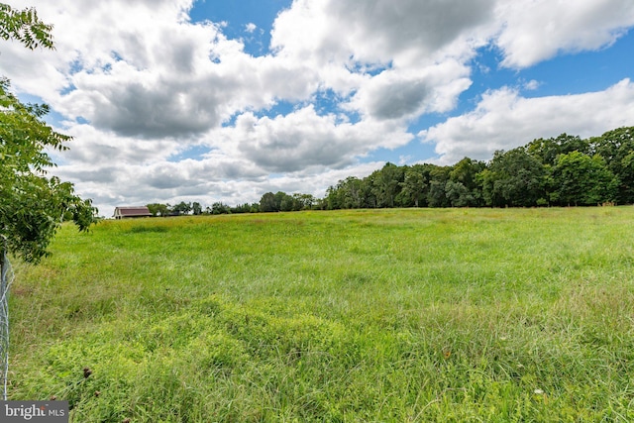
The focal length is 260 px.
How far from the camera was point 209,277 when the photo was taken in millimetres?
6738

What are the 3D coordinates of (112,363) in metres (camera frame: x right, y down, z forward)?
(-2.22, 1.65, 2.84)

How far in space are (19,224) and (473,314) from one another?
592 centimetres

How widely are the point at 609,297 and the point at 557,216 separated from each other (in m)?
24.1

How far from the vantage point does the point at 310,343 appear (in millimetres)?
3379

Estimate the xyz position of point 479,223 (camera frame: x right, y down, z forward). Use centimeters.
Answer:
(1167, 85, 1873)

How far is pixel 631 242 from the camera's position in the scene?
868 cm

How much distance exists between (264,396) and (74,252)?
1286cm

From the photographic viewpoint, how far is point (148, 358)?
10.0 ft

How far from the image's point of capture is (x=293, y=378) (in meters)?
2.80

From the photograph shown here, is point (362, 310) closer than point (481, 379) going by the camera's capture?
No

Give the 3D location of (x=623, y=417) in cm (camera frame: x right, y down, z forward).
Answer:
(258, 174, 221)

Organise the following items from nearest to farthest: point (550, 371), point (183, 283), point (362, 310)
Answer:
point (550, 371) < point (362, 310) < point (183, 283)

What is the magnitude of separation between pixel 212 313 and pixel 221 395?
2.05m

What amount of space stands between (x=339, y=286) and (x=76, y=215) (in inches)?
189

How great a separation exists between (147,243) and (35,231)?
479 inches

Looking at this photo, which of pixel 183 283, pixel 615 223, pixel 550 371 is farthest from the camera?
pixel 615 223

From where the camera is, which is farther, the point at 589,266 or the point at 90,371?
the point at 589,266

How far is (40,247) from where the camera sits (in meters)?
3.17

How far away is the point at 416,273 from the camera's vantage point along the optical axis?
676 cm

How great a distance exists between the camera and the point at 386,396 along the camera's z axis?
98.5 inches

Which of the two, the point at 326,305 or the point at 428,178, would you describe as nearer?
the point at 326,305

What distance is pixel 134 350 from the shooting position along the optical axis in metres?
3.17
